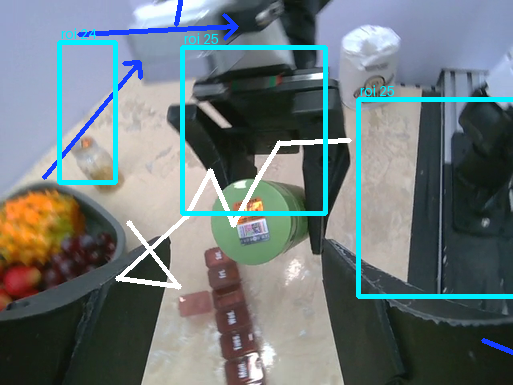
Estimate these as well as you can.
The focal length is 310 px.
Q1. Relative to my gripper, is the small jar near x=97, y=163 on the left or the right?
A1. left

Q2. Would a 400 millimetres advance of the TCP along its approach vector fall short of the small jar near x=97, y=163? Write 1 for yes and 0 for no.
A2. 0

